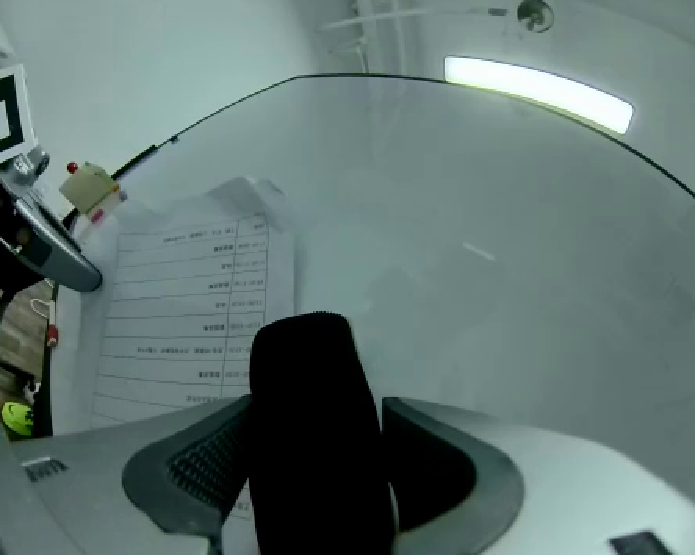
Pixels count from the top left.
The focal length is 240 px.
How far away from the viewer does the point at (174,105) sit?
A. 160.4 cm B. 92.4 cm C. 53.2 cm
C. 53.2 cm
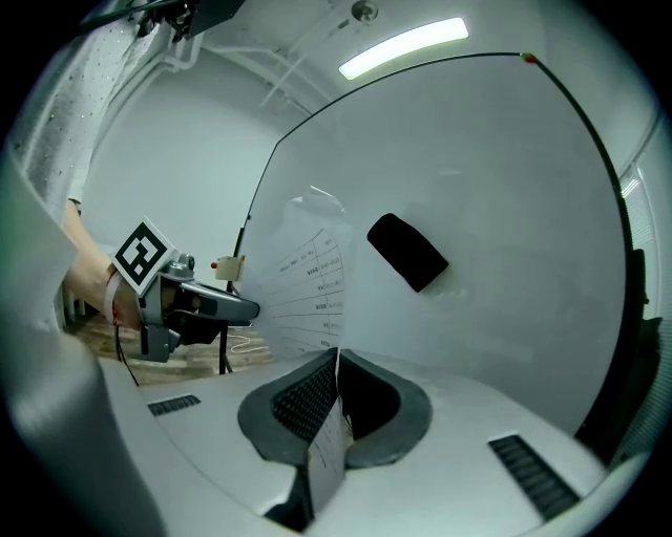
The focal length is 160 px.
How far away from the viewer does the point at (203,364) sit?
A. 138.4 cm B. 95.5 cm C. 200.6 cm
B. 95.5 cm
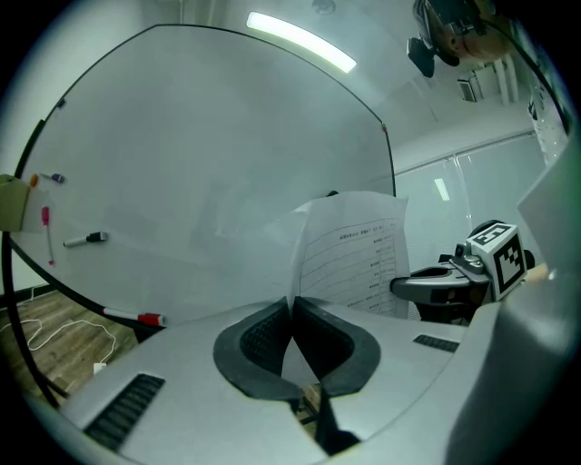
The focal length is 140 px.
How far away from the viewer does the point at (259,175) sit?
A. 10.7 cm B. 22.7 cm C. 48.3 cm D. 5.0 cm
B. 22.7 cm
